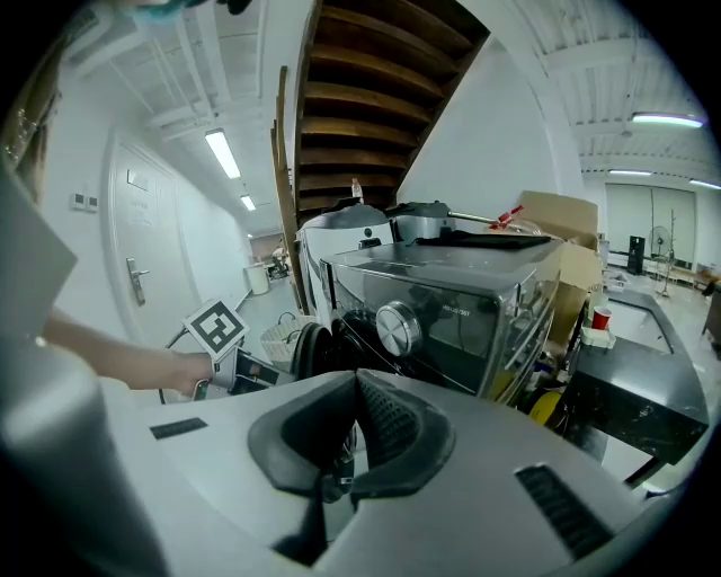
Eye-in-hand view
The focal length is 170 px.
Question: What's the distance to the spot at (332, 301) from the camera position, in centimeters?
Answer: approximately 45.8cm

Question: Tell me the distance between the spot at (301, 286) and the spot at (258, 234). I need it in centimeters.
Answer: approximately 294.4cm

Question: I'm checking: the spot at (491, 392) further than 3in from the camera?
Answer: yes

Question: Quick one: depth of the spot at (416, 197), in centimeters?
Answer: approximately 173.3cm

